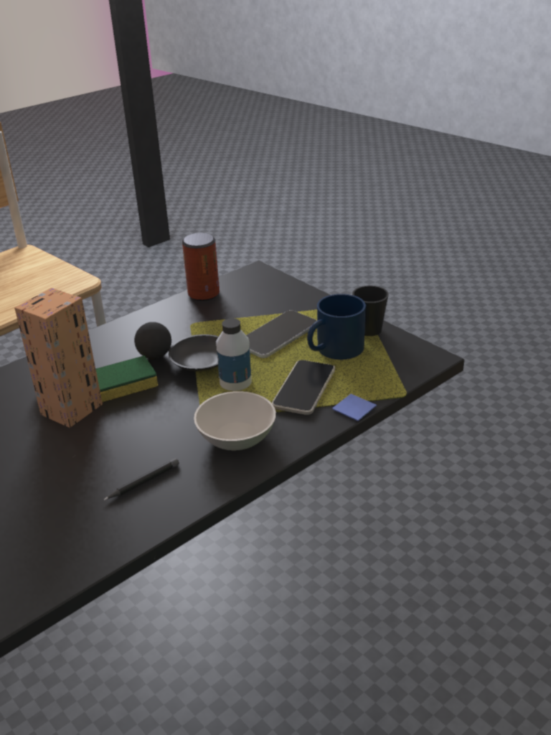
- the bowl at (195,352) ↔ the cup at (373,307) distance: 0.33 m
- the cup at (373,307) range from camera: 1.43 m
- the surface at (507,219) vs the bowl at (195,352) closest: the bowl at (195,352)
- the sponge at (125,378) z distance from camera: 1.34 m
